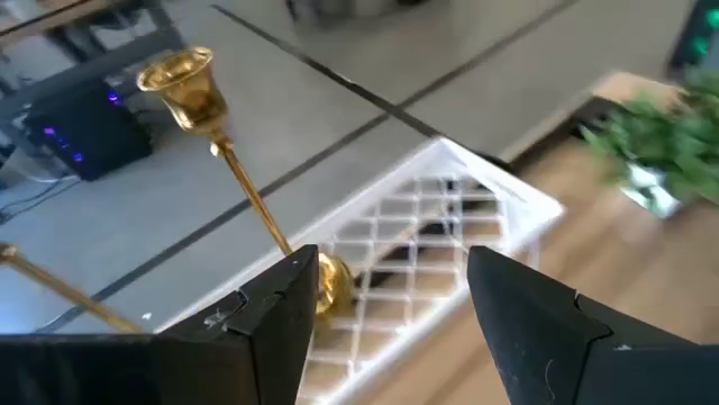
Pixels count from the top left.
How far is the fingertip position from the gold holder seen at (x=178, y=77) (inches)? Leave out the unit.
4.9

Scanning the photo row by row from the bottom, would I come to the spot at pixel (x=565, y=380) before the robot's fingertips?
yes

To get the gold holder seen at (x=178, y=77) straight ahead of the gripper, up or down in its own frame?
up

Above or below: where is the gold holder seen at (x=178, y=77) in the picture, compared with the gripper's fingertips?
above

